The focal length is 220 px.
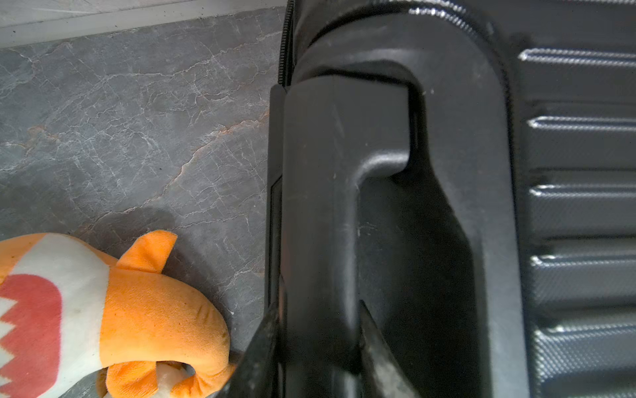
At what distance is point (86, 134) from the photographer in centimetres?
22.0

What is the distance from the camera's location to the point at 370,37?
0.232 ft

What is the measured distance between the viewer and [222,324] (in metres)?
0.22

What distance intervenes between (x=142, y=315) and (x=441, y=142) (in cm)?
22.6

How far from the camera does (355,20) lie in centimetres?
7.2

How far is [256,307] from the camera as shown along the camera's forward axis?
0.24 m

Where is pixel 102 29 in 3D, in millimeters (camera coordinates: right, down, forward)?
(-217, -154, 224)

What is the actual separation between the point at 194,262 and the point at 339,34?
0.787 ft

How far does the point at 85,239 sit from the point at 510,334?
0.33m

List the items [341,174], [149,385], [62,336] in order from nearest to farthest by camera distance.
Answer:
[341,174] < [62,336] < [149,385]

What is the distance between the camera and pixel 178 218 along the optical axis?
23.0 cm

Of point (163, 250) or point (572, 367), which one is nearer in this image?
point (572, 367)

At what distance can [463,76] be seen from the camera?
73 millimetres

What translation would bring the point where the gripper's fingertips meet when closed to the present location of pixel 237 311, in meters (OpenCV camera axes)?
(-0.086, 0.069, 0.143)

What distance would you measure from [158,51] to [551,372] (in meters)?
0.35

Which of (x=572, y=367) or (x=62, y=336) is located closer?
(x=572, y=367)

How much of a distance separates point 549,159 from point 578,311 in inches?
2.02

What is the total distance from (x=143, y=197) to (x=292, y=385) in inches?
9.37

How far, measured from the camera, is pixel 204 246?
234mm

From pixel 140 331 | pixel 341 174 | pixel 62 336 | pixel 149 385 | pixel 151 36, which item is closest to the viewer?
pixel 341 174

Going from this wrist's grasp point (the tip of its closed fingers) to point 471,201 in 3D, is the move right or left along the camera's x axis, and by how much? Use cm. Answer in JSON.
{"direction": "right", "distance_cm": 5.0}

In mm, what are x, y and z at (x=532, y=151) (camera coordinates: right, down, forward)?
(76, -13, 78)

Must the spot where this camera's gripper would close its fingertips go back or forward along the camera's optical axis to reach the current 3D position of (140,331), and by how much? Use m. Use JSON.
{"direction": "forward", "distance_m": 0.074}

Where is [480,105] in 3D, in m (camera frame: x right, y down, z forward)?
(0.054, -0.027, 0.074)

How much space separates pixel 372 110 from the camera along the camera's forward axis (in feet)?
0.24

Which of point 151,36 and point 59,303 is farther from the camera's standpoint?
point 151,36

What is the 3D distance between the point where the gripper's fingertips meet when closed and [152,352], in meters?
0.17
